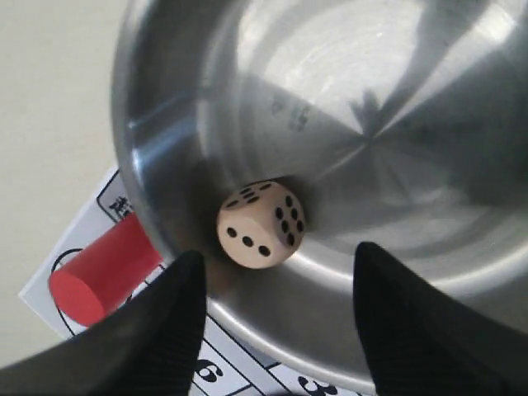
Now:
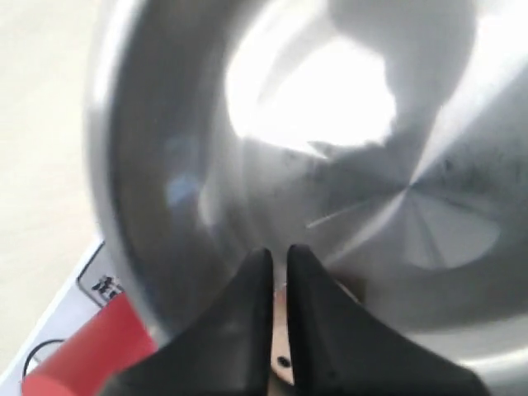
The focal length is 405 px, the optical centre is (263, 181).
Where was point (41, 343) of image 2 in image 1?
[66, 251]
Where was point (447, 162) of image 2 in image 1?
[405, 121]
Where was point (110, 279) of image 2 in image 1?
[124, 200]
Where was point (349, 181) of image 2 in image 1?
[325, 132]
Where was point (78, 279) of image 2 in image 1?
[98, 198]
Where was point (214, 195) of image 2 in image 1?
[213, 136]
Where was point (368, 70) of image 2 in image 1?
[345, 37]
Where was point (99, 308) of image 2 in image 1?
[114, 224]
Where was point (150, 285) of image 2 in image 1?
[156, 204]
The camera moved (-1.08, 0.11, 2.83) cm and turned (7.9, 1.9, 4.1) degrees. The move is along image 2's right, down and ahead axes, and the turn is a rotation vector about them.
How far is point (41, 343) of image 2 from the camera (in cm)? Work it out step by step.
Match in image 1: (66, 251)
Lens distortion: small
Without the rotation = (66, 251) rotated by (-7.9, -1.9, -4.1) degrees = (49, 327)
Disparity in y = 327 - 343 = -16 px
Pixels from centre = 327 - 181 = 146 px
Depth = (focal length * move down - pixels from centre * move ahead) / disparity = (405 * 0.11 - 146 * 2.83) / (-16) = (44.55 - 413.18) / (-16) = -368.63 / (-16) = 23.0 cm
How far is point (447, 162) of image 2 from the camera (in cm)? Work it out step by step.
Match in image 1: (405, 121)
Lens distortion: small
Without the rotation = (405, 121) rotated by (-7.9, -1.9, -4.1) degrees = (386, 168)
Disparity in x = 386 - 447 = -61 px
Pixels from centre = 386 - 263 = 123 px
Depth = (focal length * move right - pixels from centre * move ahead) / disparity = (405 * (-1.08) - 123 * 2.83) / (-61) = (-437.4 - 348.09) / (-61) = -785.49 / (-61) = 12.9 cm
